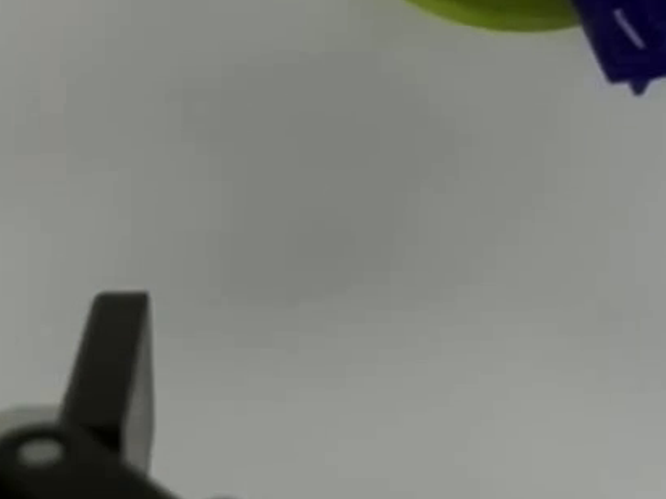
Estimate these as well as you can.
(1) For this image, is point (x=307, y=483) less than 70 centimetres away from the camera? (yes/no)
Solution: yes
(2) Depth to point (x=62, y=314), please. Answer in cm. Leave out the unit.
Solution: 34.4
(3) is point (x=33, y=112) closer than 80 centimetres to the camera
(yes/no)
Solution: yes
